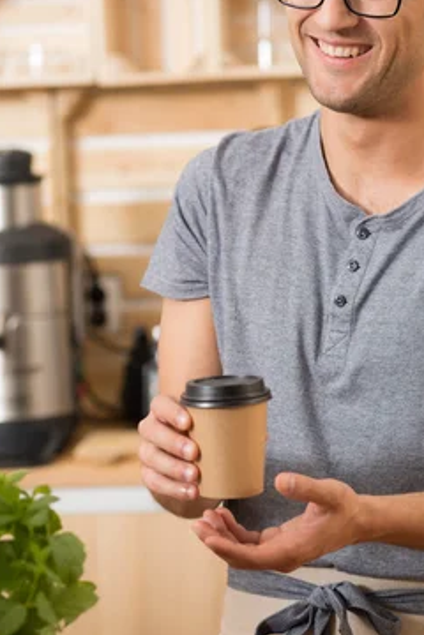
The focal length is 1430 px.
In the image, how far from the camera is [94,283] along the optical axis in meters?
3.20

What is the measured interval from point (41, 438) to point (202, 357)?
1305 millimetres

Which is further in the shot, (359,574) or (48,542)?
(359,574)

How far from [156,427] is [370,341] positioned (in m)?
0.26

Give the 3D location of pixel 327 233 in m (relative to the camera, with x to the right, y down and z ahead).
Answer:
(0.13, -0.09, 1.56)

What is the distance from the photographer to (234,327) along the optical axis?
5.19ft

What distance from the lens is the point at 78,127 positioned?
326 cm

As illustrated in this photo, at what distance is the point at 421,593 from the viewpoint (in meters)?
1.48

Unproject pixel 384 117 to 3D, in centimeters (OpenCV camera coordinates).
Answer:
(18, -21, 152)

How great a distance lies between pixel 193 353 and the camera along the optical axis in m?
1.64

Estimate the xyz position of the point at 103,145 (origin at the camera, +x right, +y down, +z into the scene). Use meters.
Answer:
(-0.25, -0.39, 3.27)

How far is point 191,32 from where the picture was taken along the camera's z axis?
3.20 metres

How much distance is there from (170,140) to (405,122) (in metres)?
1.76

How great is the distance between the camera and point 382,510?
1.33 metres

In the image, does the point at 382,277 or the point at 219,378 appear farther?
the point at 382,277

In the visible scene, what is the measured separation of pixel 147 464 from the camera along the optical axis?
139 centimetres

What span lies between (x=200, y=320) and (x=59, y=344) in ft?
4.36

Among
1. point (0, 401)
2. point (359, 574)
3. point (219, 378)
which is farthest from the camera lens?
point (0, 401)

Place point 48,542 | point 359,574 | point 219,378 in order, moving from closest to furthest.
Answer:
1. point 48,542
2. point 219,378
3. point 359,574

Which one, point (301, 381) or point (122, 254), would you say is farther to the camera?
point (122, 254)

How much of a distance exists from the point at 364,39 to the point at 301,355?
13.3 inches

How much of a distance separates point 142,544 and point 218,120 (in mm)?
1009

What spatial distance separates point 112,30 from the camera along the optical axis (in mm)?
3129
